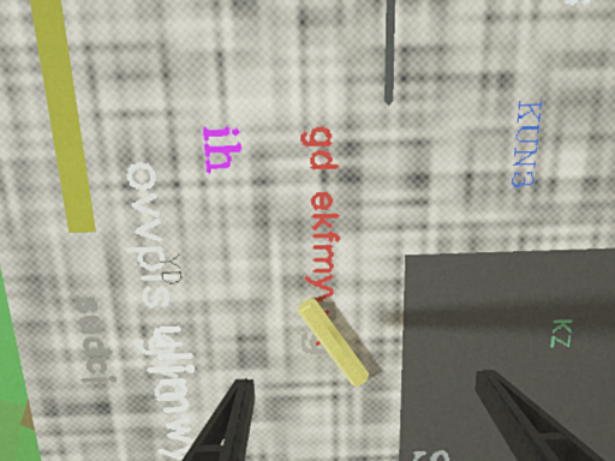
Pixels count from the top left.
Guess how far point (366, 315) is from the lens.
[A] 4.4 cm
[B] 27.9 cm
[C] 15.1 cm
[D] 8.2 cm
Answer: C
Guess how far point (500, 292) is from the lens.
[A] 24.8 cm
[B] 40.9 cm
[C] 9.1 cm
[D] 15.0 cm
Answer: D
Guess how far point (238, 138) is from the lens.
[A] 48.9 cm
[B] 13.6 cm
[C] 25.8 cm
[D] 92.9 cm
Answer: B
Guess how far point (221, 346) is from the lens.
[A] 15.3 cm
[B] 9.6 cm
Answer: A
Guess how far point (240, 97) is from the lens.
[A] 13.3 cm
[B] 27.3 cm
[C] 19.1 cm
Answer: A
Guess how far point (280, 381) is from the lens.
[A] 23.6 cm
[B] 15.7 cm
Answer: B
